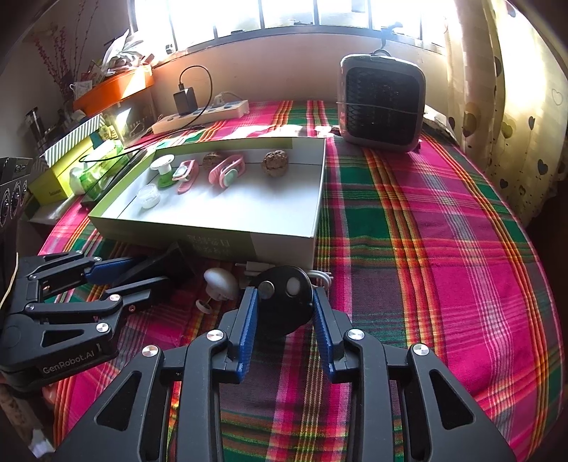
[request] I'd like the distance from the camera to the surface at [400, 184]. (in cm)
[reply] 20.9 cm.
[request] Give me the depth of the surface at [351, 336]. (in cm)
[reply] 7.6 cm.
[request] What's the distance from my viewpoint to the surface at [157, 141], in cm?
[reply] 40.2 cm.
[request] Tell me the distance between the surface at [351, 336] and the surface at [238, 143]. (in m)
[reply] 0.235 m.
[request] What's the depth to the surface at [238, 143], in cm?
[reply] 23.9 cm.
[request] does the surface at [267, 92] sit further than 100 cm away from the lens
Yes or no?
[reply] No.
